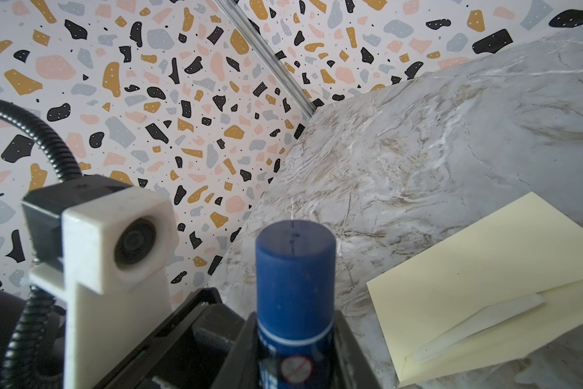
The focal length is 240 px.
(1) For someone opposite the camera, to bring the cap seen at (295, 263) closer to the pale yellow envelope, should I say move it to your right or left?
Solution: left
(2) If this photo is mirrored horizontally, which side of the white strip will the cap seen at (295, 263) be on, left or right?
Solution: right
(3) During a right-to-left gripper sweep in the camera's view, is the pale yellow envelope reached before or after the gripper's present spot?
Solution: before
(4) If the gripper must move away from the white strip, should it shift left or right in this view?
Solution: left
